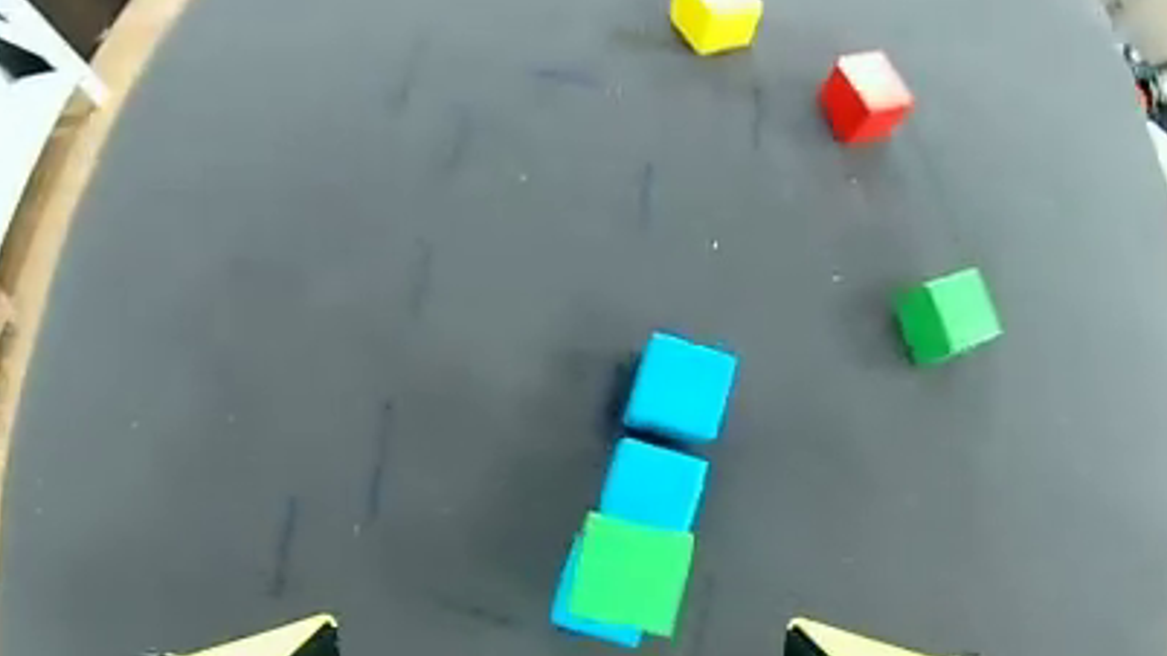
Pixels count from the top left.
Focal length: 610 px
Input: How wide is the green cube at (x=631, y=564) from the gripper's point of view in cm? Tell me briefly.
Output: A grasp on the green cube at (x=631, y=564) requires a jaw opening of about 3.1 cm.
Input: How wide do my fingers need to spread to hold the end blue cube at (x=683, y=378) in cm? Tell me briefly.
Output: The breadth of the end blue cube at (x=683, y=378) is about 3.0 cm.
